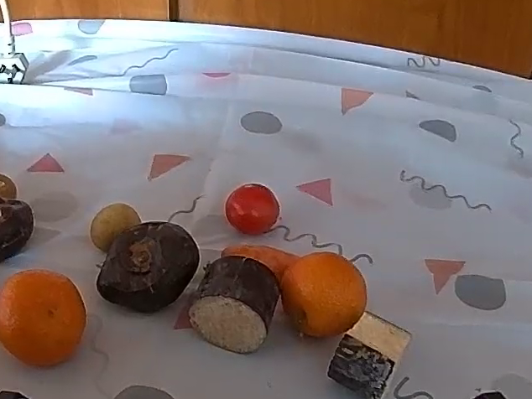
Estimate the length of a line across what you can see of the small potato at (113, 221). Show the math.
Real size ≈ 2.7 cm
Edge pixels: (91, 240), (131, 207)
Size in pixels = √((131 - 91)² + (240 - 207)²) = 52 px
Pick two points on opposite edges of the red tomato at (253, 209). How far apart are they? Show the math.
Real size ≈ 3.0 cm
Edge pixels: (225, 209), (279, 209)
Size in pixels = 279 - 225 = 54 px
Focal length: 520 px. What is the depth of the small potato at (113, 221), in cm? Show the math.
Depth = focal length · real size / size in pixels = 520 · 2.7 / 52 = 27.0 cm
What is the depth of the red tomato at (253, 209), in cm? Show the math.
Depth = focal length · real size / size in pixels = 520 · 3.0 / 54 = 28.9 cm
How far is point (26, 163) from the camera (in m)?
0.330
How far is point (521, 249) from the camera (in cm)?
29.4
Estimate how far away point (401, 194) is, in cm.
33.0
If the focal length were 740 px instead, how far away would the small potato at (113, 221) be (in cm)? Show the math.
Depth = focal length · real size / size in pixels = 740 · 2.7 / 52 = 38.4 cm
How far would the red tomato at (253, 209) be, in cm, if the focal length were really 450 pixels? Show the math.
Depth = focal length · real size / size in pixels = 450 · 3.0 / 54 = 25.0 cm
